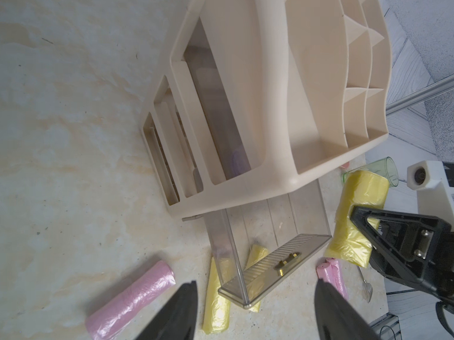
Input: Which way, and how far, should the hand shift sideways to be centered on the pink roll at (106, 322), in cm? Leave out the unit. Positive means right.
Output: -16.4
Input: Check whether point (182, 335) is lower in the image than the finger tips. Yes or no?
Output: yes
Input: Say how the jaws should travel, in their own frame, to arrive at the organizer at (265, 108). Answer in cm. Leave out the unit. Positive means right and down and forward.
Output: [0.8, -6.9, 5.5]
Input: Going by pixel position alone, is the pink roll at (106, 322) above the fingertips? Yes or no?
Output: no
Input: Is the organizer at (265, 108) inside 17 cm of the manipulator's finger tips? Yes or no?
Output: yes
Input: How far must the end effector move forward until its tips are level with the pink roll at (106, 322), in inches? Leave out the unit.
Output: 2.7
